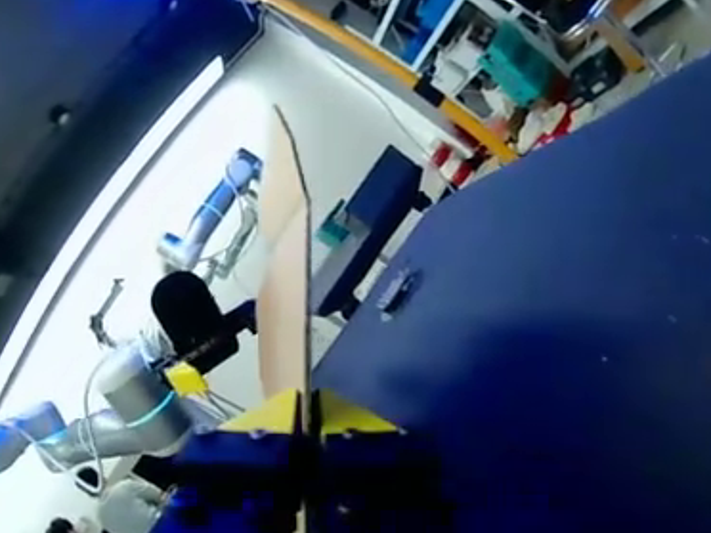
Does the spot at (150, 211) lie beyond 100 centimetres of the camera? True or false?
true
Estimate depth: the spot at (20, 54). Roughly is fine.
165 centimetres
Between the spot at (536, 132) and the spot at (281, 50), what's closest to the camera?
the spot at (536, 132)
